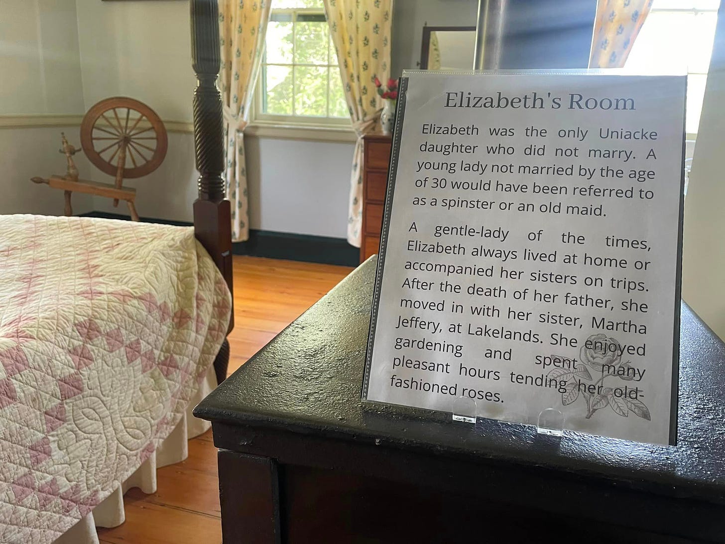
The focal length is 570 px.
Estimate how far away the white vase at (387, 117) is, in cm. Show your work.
Opposite edges: (389, 99), (385, 135)
Actual size ~ 21.1 cm
Size in the image = sqrt((389 - 385)**2 + (135 - 99)**2) = 36 px
Depth = focal length * actual size / size in the image = 570 * 21.1 / 36 = 334.1 cm
